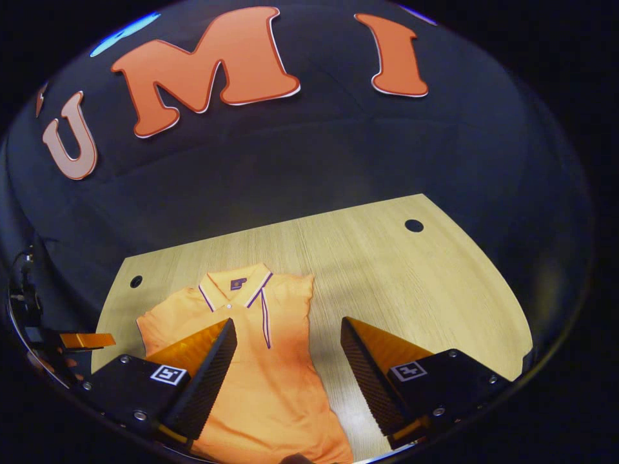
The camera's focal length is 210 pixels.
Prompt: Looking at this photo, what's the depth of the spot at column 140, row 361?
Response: About 2.1 inches from the camera.

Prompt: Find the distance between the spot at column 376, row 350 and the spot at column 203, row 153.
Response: Around 19.0 inches.

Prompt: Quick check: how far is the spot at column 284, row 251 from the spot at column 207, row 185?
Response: Around 10.4 inches.

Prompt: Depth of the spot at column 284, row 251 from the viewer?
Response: 19.4 inches from the camera.

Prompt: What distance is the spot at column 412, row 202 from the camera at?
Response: 23.0 inches or so.

